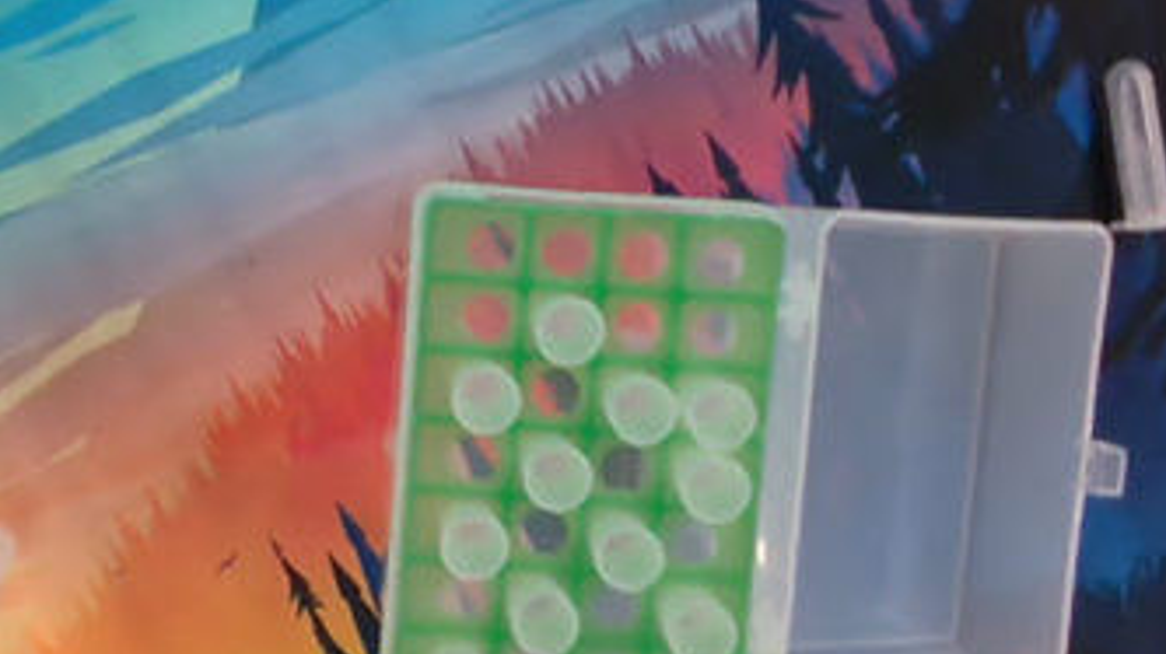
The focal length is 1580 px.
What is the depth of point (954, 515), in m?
0.457
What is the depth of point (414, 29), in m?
0.494
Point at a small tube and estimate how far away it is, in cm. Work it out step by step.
Pixel: (1136, 110)
Edge pixels: (1115, 63), (1150, 231)
Size in pixels = √((1150 − 1115)² + (231 − 63)²) = 172 px
Actual size ≈ 5.3 cm
Distance = focal length × actual size ÷ size in pixels = 1580 × 5.3 ÷ 172 = 48.7 cm
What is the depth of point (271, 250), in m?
0.501
